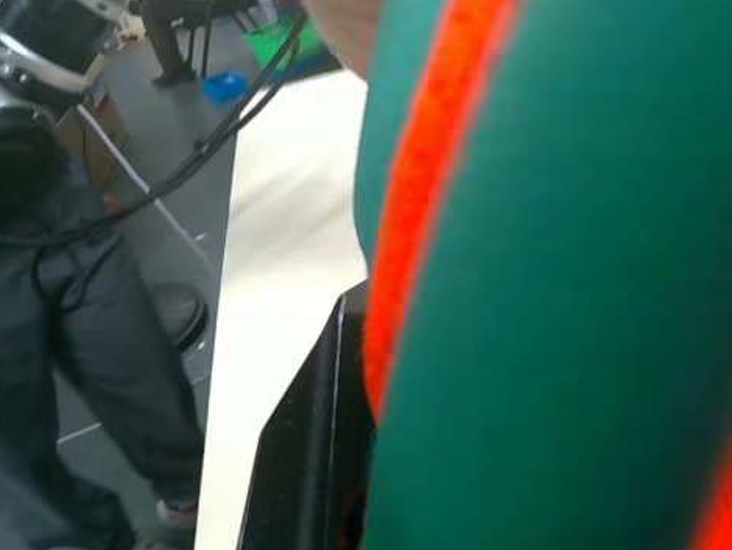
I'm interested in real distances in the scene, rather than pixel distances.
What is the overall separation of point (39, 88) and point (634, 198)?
353 mm

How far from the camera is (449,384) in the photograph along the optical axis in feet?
0.197

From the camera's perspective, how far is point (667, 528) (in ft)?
0.199

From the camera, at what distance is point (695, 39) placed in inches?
2.16

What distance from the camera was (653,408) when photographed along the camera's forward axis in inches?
2.25

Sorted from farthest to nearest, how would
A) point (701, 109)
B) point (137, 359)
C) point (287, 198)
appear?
point (137, 359), point (287, 198), point (701, 109)

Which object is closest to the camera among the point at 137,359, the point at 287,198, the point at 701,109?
the point at 701,109

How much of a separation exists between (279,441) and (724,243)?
0.051 meters

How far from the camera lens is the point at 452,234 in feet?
0.206

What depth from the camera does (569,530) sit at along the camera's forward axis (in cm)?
6.0

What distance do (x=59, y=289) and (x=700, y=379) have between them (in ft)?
2.716

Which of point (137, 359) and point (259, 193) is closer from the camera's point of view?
point (259, 193)

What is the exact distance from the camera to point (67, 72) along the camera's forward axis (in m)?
0.332

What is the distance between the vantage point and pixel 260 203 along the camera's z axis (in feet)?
1.612

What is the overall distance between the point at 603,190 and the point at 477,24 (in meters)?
0.021

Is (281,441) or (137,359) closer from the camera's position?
(281,441)

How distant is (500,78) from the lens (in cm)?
6.0

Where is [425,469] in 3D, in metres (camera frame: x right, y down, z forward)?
(0.006, 0.020, 0.063)

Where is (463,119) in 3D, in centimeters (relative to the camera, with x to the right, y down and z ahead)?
(1.0, -1.6, 6.3)

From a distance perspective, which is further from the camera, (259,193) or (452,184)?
(259,193)

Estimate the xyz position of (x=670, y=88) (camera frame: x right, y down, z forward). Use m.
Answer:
(0.028, -0.017, 0.055)

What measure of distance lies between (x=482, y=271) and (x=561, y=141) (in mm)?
15

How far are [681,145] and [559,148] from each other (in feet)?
0.036
